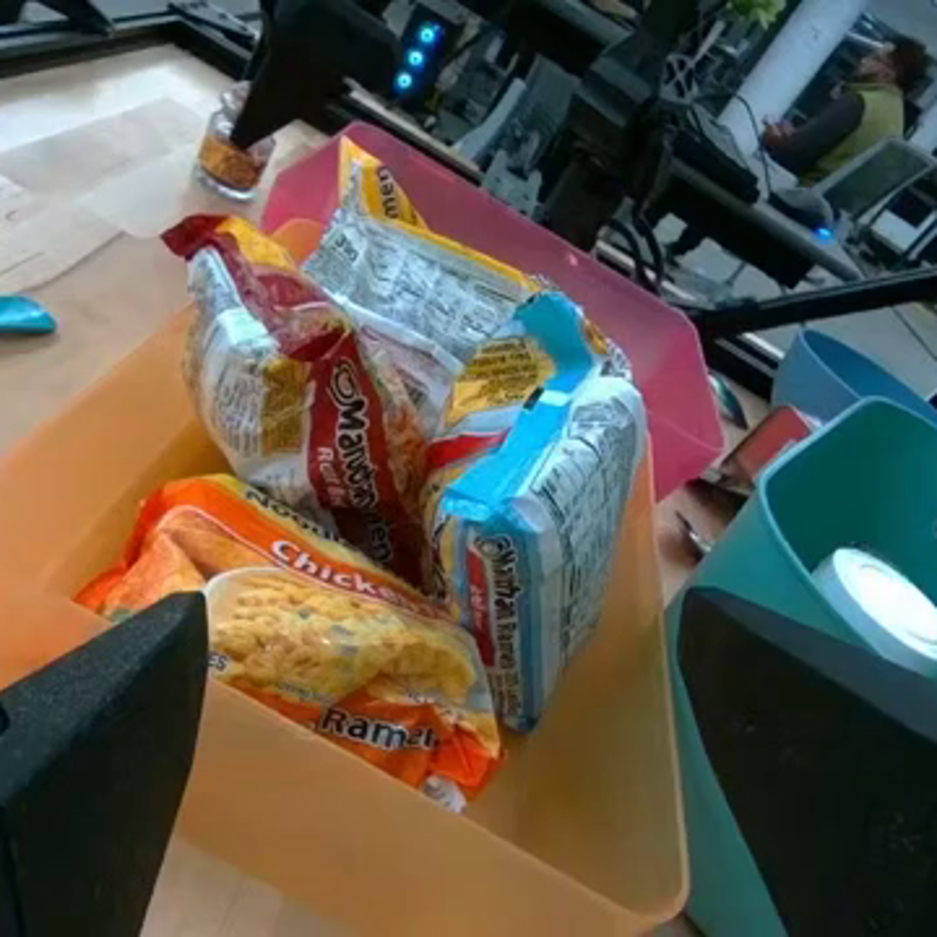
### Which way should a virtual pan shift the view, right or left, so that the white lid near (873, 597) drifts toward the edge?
left

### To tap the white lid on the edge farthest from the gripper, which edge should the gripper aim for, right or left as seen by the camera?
right

